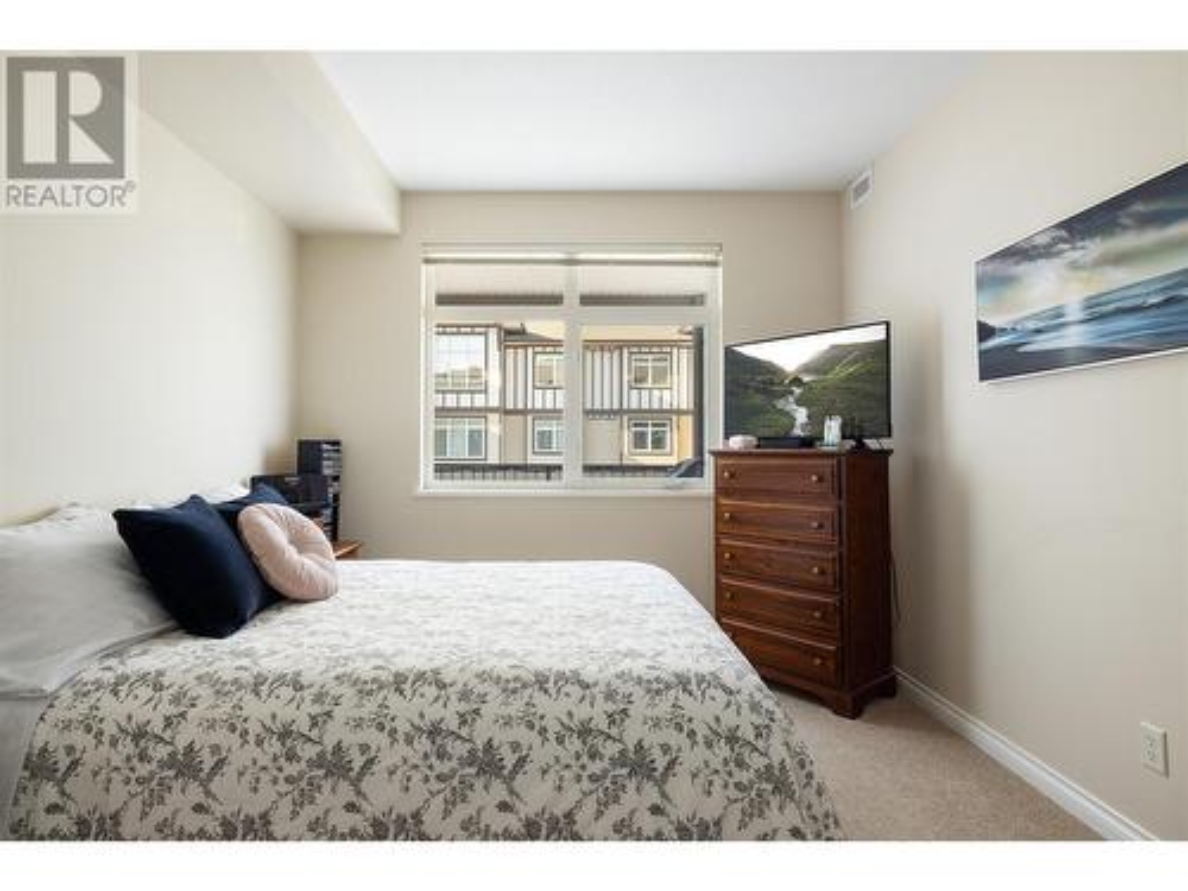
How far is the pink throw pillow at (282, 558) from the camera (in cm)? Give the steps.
Opposite edges: (263, 502), (321, 600)
True span ≈ 34.9 cm
Span in the image = √((321 - 263)² + (600 - 502)²) = 114 px
Focal length ≈ 600 px
Distance = focal length · true span / span in the image = 600 · 34.9 / 114 = 183.7 cm
